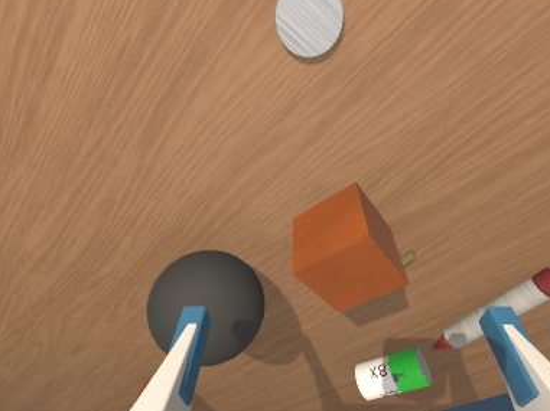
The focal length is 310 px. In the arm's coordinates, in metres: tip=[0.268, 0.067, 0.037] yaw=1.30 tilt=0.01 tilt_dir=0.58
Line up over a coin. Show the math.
Coin: pixel (309, 15)
Where the gripper would land: (337, 256)
Gap right in the image ≈ -0.013 m
Gap up in the image ≈ 0.086 m
Image right, in the arm's axes = (cos(yaw), sin(yaw)) = (cos(1.30), sin(1.30)) = (0.267, 0.964)
Image up, in the arm's axes = (-sin(yaw), cos(yaw)) = (-0.964, 0.267)
Move = gap right * image right + gap up * image up = -0.013 * (0.267, 0.964) + 0.086 * (-0.964, 0.267) = (-0.086, 0.010) m
Goal = tip + move = (0.268, 0.067) + (-0.086, 0.010) = (0.182, 0.077) m
Length of the move = sqrt((-0.086)^2 + 0.010^2) = 0.087 m
Lined up before the move (within 0.02 m)? 0.087 >= 0.02, so no
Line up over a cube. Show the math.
Cube: pixel (345, 250)
Where the gripper would land: (337, 256)
Gap right in the image ≈ 0.003 m
Gap up in the image ≈ 0.004 m
Image right, in the arm's axes = (cos(yaw), sin(yaw)) = (cos(1.30), sin(1.30)) = (0.267, 0.964)
Image up, in the arm's axes = (-sin(yaw), cos(yaw)) = (-0.964, 0.267)
Move = gap right * image right + gap up * image up = 0.003 * (0.267, 0.964) + 0.004 * (-0.964, 0.267) = (-0.003, 0.004) m
Goal = tip + move = (0.268, 0.067) + (-0.003, 0.004) = (0.265, 0.071) m
Length of the move = sqrt((-0.003)^2 + 0.004^2) = 0.005 m
Lined up before the move (within 0.02 m)? 0.005 < 0.02, so yes
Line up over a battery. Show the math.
Battery: pixel (393, 374)
Where the gripper would land: (337, 256)
Gap right in the image ≈ 0.065 m
Gap up in the image ≈ -0.174 m
Image right, in the arm's axes = (cos(yaw), sin(yaw)) = (cos(1.30), sin(1.30)) = (0.267, 0.964)
Image up, in the arm's axes = (-sin(yaw), cos(yaw)) = (-0.964, 0.267)
Move = gap right * image right + gap up * image up = 0.065 * (0.267, 0.964) + (-0.174) * (-0.964, 0.267) = (0.185, 0.016) m
Goal = tip + move = (0.268, 0.067) + (0.185, 0.016) = (0.453, 0.083) m
Length of the move = sqrt(0.185^2 + 0.016^2) = 0.186 m
Lined up before the move (within 0.02 m)? 0.186 >= 0.02, so no
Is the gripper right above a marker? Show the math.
Marker: pixel (514, 297)
Where the gripper would land: (337, 256)
Gap right in the image ≈ 0.134 m
Gap up in the image ≈ -0.078 m
Image right, in the arm's axes = (cos(yaw), sin(yaw)) = (cos(1.30), sin(1.30)) = (0.267, 0.964)
Image up, in the arm's axes = (-sin(yaw), cos(yaw)) = (-0.964, 0.267)
Move = gap right * image right + gap up * image up = 0.134 * (0.267, 0.964) + (-0.078) * (-0.964, 0.267) = (0.111, 0.108) m
Goal = tip + move = (0.268, 0.067) + (0.111, 0.108) = (0.379, 0.175) m
Length of the move = sqrt(0.111^2 + 0.108^2) = 0.155 m
Lined up (within 0.02 m)? 0.155 >= 0.02, so no
